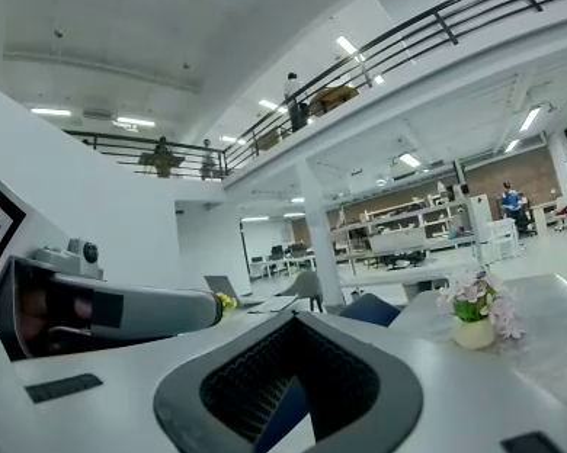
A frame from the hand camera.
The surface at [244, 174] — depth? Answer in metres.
Approx. 4.594 m

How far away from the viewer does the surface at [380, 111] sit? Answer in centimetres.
Approx. 244.0 cm

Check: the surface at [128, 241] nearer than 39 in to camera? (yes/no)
No

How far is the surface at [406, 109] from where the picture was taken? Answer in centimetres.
Approx. 221.6 cm

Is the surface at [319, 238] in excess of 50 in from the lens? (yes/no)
Yes

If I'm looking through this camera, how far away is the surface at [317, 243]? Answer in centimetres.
Approx. 337.0 cm

